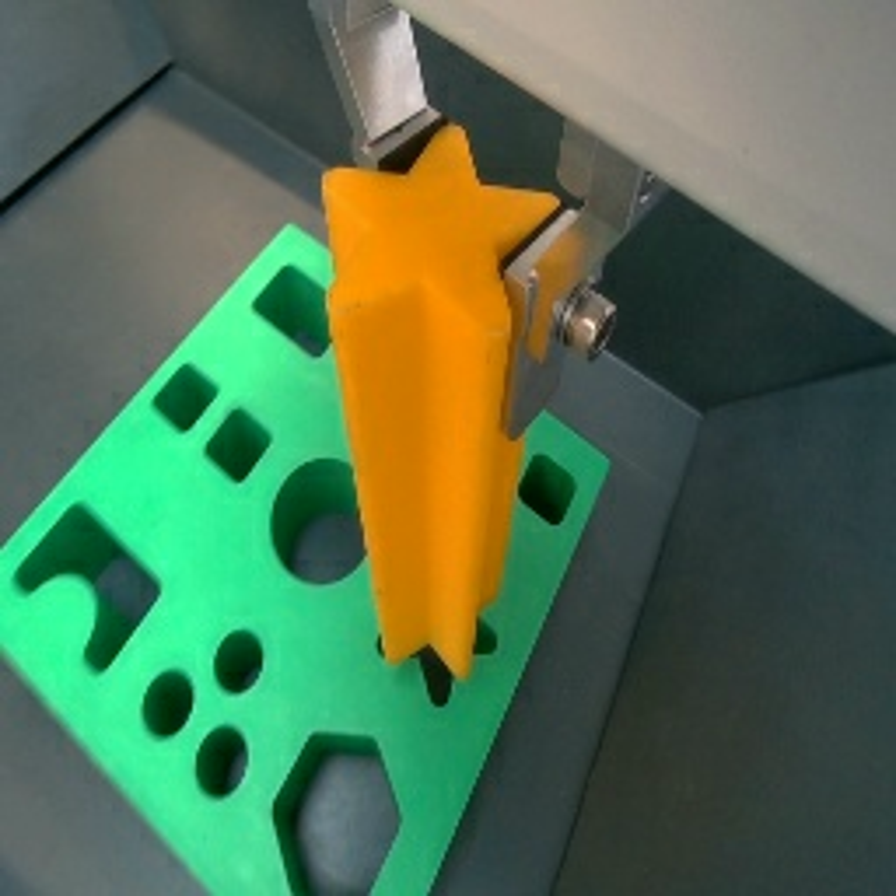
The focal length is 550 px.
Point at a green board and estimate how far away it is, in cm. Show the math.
Location: (159, 603)
Edge pixels: (96, 441), (492, 736)
Span in pixels = sqrt((492 - 96)^2 + (736 - 441)^2) = 494 px
Physical span ≈ 22.9 cm
Depth = focal length * physical span / span in pixels = 550 * 22.9 / 494 = 25.5 cm
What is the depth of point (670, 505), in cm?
34.9
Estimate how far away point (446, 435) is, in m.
0.133
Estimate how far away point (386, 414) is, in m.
0.130
